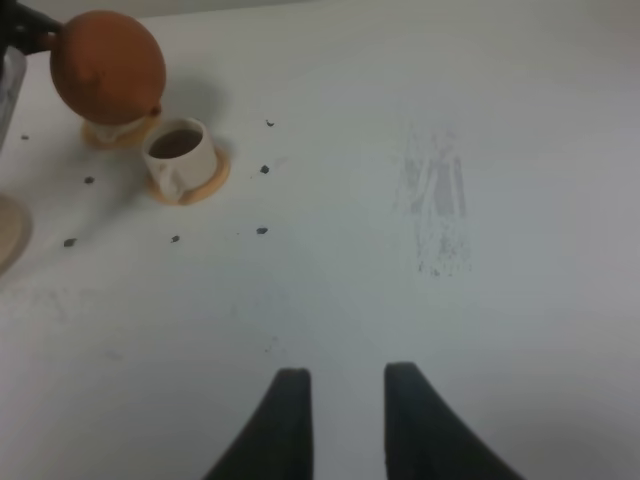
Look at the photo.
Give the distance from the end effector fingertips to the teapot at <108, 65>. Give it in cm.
roughly 38.6 cm
